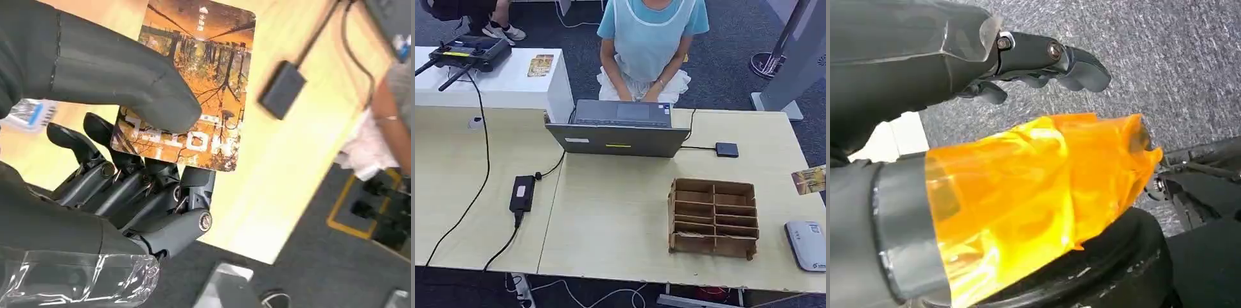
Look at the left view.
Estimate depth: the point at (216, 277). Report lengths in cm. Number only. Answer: 113.9
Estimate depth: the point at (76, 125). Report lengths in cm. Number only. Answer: 27.5
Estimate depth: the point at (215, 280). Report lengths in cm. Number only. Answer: 114.1
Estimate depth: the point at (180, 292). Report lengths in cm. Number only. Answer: 111.6
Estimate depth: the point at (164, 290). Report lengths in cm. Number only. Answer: 108.1
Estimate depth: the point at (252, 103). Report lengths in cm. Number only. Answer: 35.7
